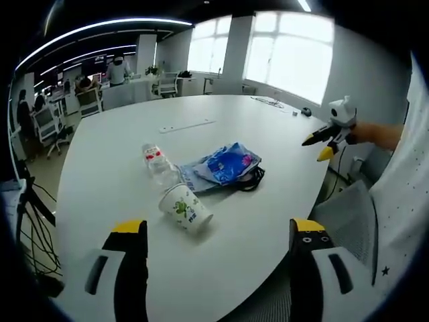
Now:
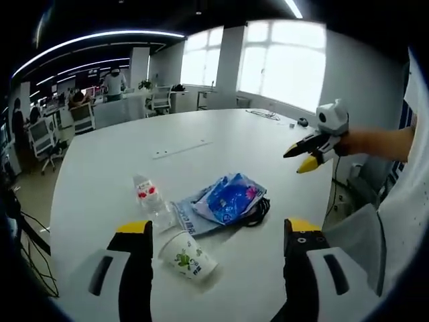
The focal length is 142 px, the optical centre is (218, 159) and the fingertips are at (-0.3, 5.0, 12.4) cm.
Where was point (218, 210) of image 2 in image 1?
[216, 172]
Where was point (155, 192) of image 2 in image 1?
[161, 155]
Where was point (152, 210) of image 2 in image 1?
[158, 170]
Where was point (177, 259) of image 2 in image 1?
[175, 206]
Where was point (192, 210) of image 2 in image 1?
[193, 172]
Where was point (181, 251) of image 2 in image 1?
[180, 199]
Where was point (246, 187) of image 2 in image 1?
[243, 155]
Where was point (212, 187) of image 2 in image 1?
[213, 155]
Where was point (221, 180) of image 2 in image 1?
[221, 149]
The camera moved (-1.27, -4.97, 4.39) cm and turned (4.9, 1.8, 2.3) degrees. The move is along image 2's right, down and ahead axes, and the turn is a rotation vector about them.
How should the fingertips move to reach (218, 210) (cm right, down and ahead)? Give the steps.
In image 1: (216, 172)
Lens distortion: too large to triangulate
Estimated depth ≈ 28.4 cm
Right of the camera ≈ 0.0 cm
Down from the camera ≈ 10.7 cm
Offset = (right, down, depth) - fingertips = (0.0, 10.7, 28.4) - (-0.3, 5.0, 12.4) = (0.3, 5.7, 16.0) cm
Between the fingers? no
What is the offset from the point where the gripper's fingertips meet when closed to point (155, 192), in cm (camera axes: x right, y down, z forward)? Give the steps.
In image 1: (161, 155)
Lens distortion: too large to triangulate
Estimated depth ≈ 28.4 cm
Right of the camera ≈ -13.9 cm
Down from the camera ≈ 7.2 cm
Offset = (right, down, depth) - fingertips = (-13.9, 7.2, 28.4) - (-0.3, 5.0, 12.4) = (-13.6, 2.2, 16.0) cm
Between the fingers? no
